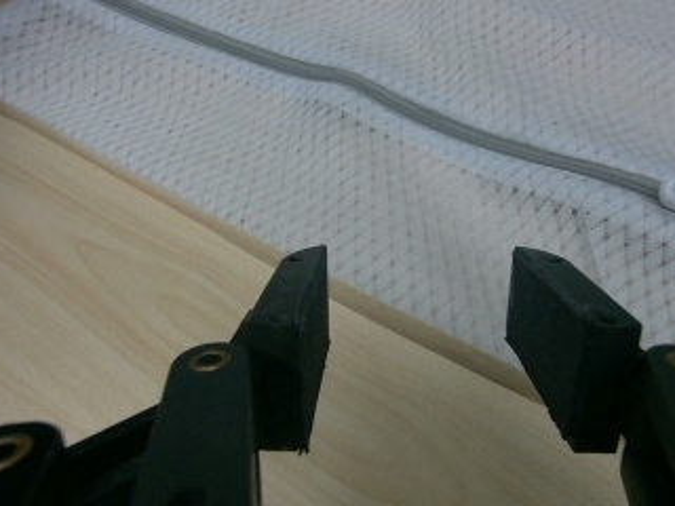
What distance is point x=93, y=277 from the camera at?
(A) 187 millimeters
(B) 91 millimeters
A
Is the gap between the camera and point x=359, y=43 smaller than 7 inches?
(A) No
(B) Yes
A
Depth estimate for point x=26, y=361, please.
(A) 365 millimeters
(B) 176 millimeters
B
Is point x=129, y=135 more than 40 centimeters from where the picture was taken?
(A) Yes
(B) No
B
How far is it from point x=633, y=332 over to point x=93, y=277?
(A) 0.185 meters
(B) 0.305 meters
A
